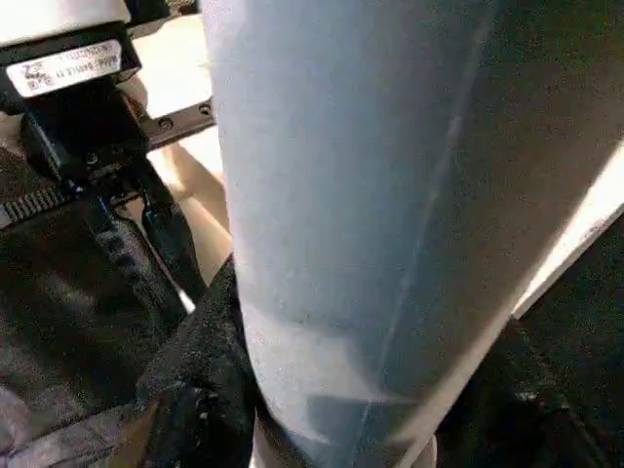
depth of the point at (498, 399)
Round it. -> approx. 3 inches
